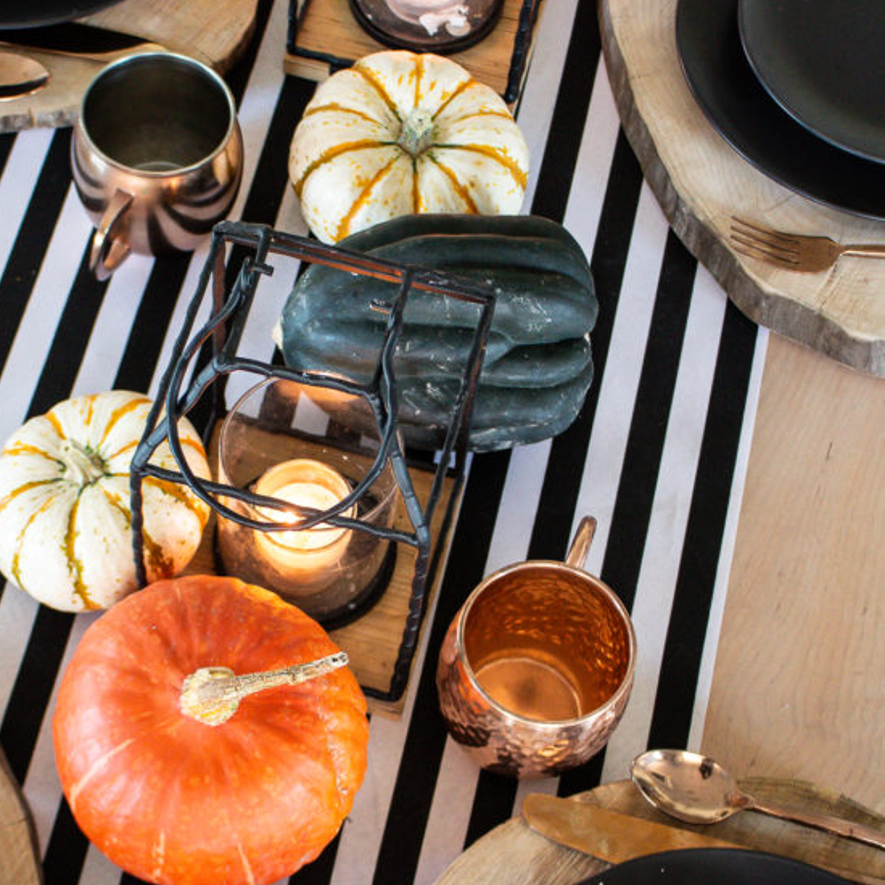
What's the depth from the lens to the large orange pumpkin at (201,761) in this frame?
1.021 meters
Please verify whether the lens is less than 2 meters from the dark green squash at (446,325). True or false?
true
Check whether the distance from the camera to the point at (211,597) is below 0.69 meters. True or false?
false
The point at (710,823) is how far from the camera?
1.055 meters
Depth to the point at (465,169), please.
1.165 meters
